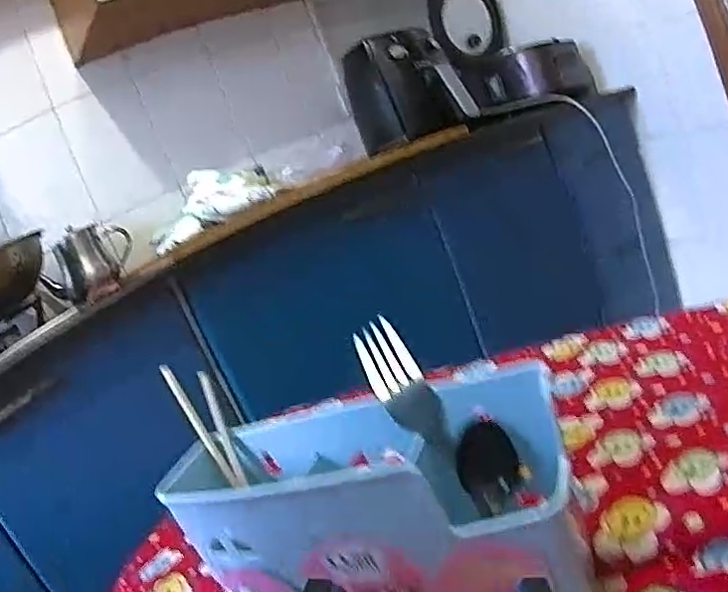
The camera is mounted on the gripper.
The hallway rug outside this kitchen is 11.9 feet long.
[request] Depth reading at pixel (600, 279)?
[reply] 4.4 ft
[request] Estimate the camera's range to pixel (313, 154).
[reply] 5.0 ft
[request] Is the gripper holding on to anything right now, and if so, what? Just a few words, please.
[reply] Nothing that can be seen
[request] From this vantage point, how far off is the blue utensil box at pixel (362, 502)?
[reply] 0.7 ft
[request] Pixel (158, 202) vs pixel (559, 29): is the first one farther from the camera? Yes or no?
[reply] no
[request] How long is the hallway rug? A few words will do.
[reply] 11.9 feet
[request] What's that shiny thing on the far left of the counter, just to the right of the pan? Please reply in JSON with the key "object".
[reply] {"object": "metal kettle"}
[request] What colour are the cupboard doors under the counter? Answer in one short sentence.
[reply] The cupboard doors are blue.
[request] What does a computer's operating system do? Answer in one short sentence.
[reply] It manages the computer's hardware and lets other programs run.
